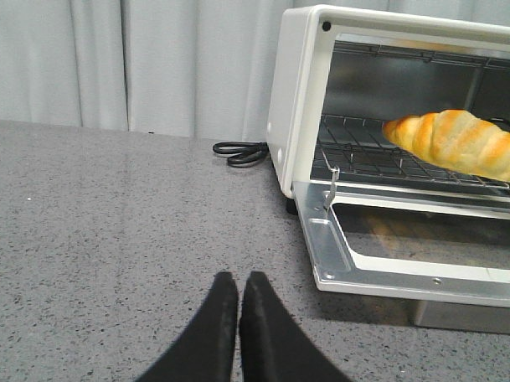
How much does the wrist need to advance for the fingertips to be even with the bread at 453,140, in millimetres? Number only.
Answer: 267
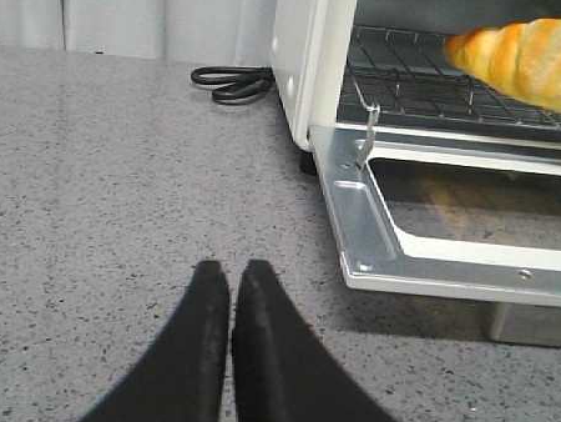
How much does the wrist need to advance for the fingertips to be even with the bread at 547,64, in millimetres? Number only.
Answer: 266
